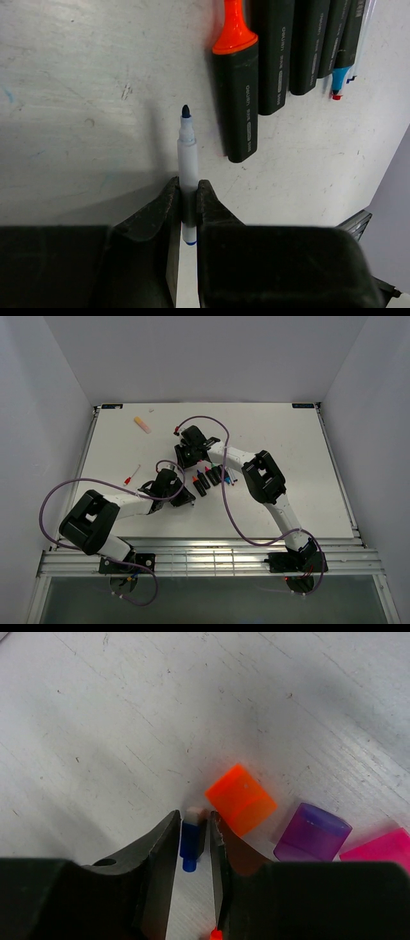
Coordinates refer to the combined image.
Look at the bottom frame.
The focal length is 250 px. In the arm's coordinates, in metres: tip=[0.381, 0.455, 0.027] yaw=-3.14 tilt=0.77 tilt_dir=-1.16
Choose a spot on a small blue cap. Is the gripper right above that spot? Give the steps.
Small blue cap: at (190, 839)
Where the gripper would land: (194, 817)
Gap right in the image: about 0.000 m
Gap up in the image: about -0.011 m
Image right, in the arm's axes = (cos(yaw), sin(yaw)) = (cos(-3.14), sin(-3.14)) = (-1.000, -0.002)
Image up, in the arm's axes = (-sin(yaw), cos(yaw)) = (0.002, -1.000)
Move = gap right * image right + gap up * image up = 0.000 * (-1.000, -0.002) + (-0.011) * (0.002, -1.000) = (0.000, 0.011) m
Goal = tip + move = (0.381, 0.455) + (0.000, 0.011) = (0.381, 0.466) m
Distance to move = sqrt(0.000^2 + 0.011^2) = 0.011 m
Lined up (within 0.02 m)? 0.011 < 0.02, so yes
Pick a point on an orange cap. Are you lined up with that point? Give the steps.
Orange cap: at (240, 799)
Where the gripper would land: (194, 817)
Gap right in the image: about 0.028 m
Gap up in the image: about 0.015 m
Image right, in the arm's axes = (cos(yaw), sin(yaw)) = (cos(-3.14), sin(-3.14)) = (-1.000, -0.002)
Image up, in the arm's axes = (-sin(yaw), cos(yaw)) = (0.002, -1.000)
Move = gap right * image right + gap up * image up = 0.028 * (-1.000, -0.002) + 0.015 * (0.002, -1.000) = (-0.028, -0.015) m
Goal = tip + move = (0.381, 0.455) + (-0.028, -0.015) = (0.353, 0.440) m
Distance to move = sqrt((-0.028)^2 + (-0.015)^2) = 0.032 m
Lined up (within 0.02 m)? 0.032 >= 0.02, so no
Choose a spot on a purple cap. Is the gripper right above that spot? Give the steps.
Purple cap: at (312, 832)
Where the gripper would land: (194, 817)
Gap right in the image: about 0.064 m
Gap up in the image: about 0.003 m
Image right, in the arm's axes = (cos(yaw), sin(yaw)) = (cos(-3.14), sin(-3.14)) = (-1.000, -0.002)
Image up, in the arm's axes = (-sin(yaw), cos(yaw)) = (0.002, -1.000)
Move = gap right * image right + gap up * image up = 0.064 * (-1.000, -0.002) + 0.003 * (0.002, -1.000) = (-0.064, -0.003) m
Goal = tip + move = (0.381, 0.455) + (-0.064, -0.003) = (0.317, 0.452) m
Distance to move = sqrt((-0.064)^2 + (-0.003)^2) = 0.064 m
Lined up (within 0.02 m)? 0.064 >= 0.02, so no
